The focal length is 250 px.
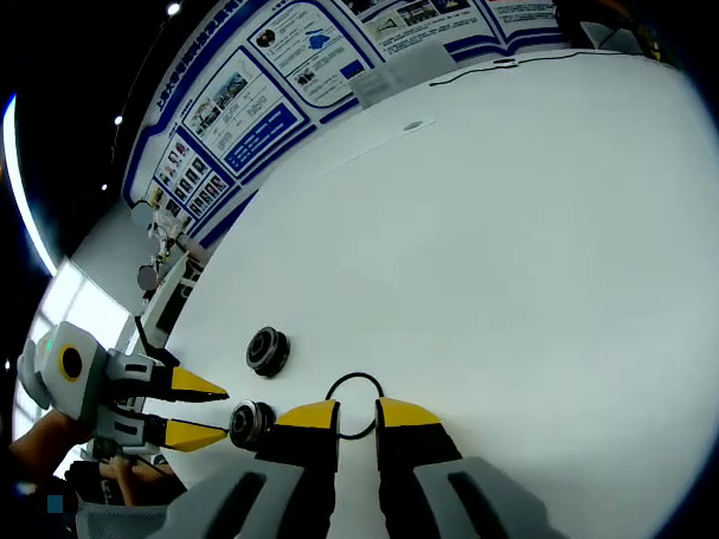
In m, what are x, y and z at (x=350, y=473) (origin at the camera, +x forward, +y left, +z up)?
(0.107, 0.005, -0.114)

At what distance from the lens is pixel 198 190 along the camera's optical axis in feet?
8.694

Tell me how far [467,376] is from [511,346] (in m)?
0.028

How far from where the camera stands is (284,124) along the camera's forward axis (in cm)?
201.5

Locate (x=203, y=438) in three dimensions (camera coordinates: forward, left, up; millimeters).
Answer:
(119, 110, -116)

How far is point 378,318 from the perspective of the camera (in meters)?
0.173

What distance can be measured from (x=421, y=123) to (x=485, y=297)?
1.275ft

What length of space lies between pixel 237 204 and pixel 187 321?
109.66 inches

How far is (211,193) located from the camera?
105.93 inches

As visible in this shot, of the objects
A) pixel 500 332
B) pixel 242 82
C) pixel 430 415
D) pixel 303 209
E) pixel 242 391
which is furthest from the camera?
pixel 242 82

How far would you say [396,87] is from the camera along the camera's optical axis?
31.68 inches

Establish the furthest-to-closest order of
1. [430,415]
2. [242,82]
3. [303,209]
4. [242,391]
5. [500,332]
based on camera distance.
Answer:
1. [242,82]
2. [303,209]
3. [242,391]
4. [500,332]
5. [430,415]

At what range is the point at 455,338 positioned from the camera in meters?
0.130

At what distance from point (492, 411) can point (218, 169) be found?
3.140m

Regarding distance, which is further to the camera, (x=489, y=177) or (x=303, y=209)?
(x=303, y=209)

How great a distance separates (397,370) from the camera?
138mm

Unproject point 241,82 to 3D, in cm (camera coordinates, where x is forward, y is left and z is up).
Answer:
(163.2, 107.4, 174.2)

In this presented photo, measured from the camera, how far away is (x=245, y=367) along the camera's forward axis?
22.7 centimetres

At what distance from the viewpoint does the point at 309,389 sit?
16.4cm

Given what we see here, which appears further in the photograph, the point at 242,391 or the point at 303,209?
the point at 303,209

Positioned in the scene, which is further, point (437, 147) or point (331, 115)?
point (331, 115)

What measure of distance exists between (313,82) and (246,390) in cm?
227.2

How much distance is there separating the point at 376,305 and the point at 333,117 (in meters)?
2.252
